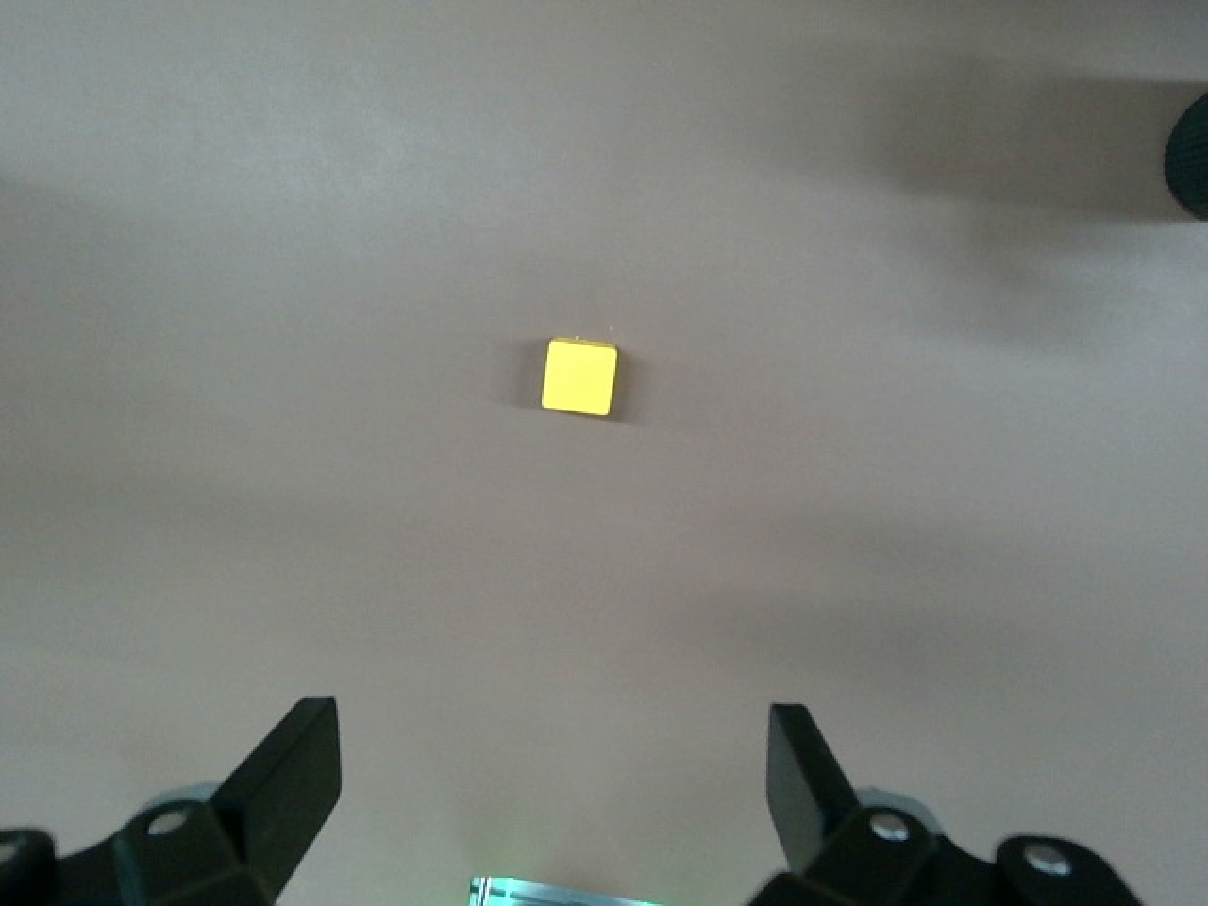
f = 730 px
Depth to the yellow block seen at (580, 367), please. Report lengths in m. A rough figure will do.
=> 0.53 meters.
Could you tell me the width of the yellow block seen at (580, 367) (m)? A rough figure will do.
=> 0.05 meters.
